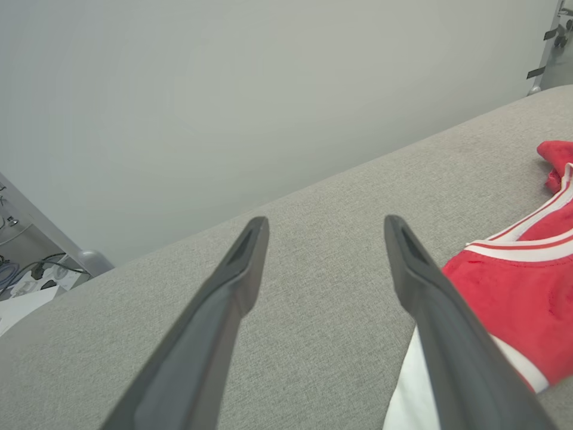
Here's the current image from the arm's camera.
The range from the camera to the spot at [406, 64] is fifty-seven centimetres.
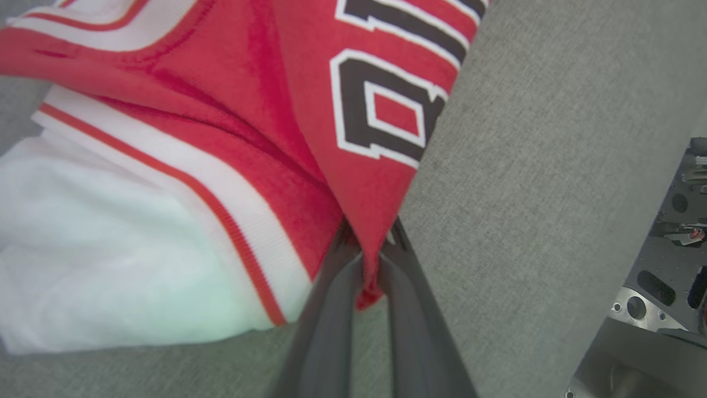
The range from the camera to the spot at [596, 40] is fourteen centimetres.
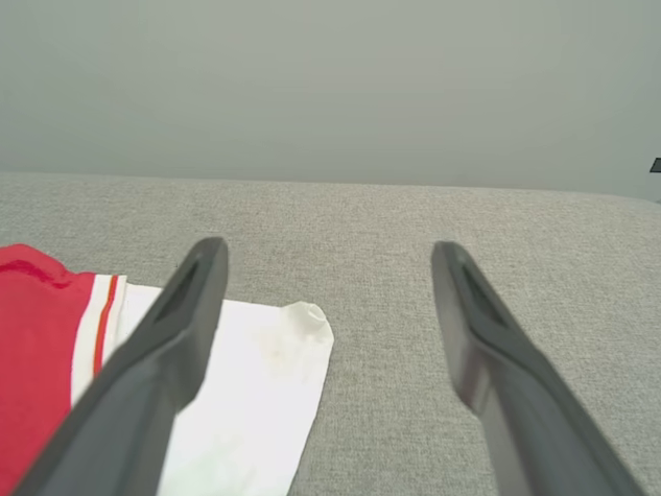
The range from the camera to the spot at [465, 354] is nine centimetres.
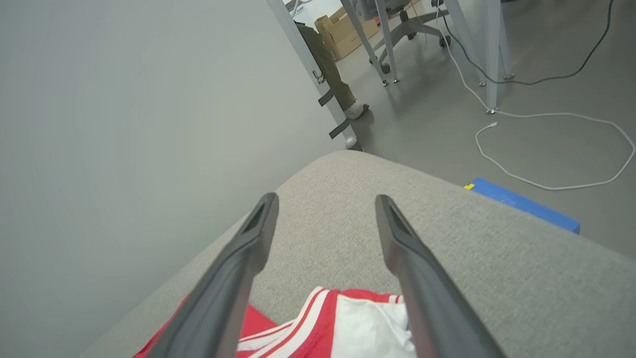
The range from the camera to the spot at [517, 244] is nineteen centimetres.
